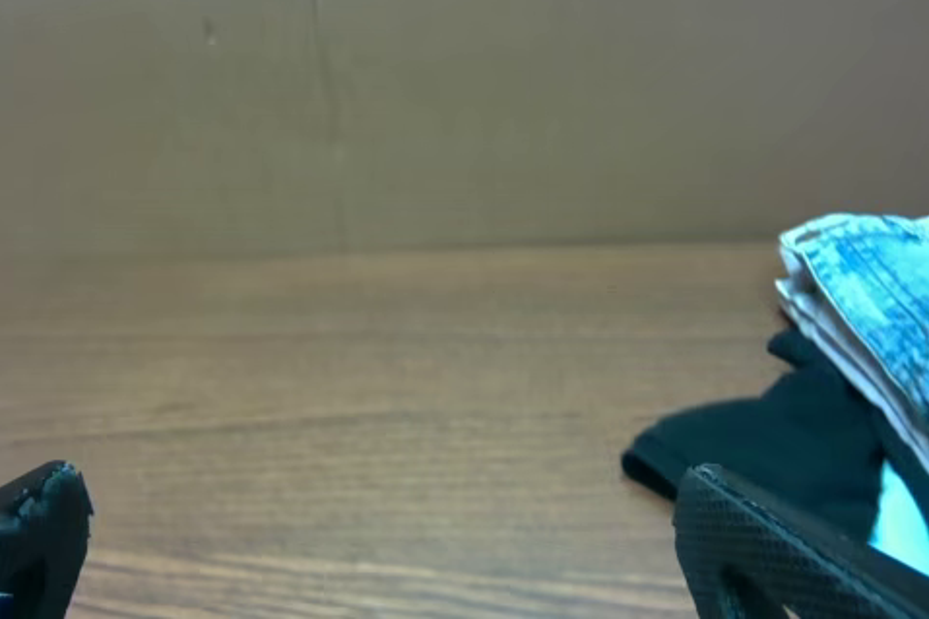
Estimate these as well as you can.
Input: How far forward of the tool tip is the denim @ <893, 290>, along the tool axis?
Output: 9.8 inches
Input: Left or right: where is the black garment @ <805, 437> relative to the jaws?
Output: right
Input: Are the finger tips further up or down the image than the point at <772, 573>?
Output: up
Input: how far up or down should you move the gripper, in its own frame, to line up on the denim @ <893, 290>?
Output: down: 3.5 inches
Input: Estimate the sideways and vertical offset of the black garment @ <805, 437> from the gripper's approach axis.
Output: right: 8.9 inches, then down: 5.9 inches
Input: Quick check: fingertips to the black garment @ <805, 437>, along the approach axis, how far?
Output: 7.7 inches
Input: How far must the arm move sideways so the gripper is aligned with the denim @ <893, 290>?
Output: right: 11.4 inches
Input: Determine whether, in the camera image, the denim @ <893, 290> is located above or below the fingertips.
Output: above
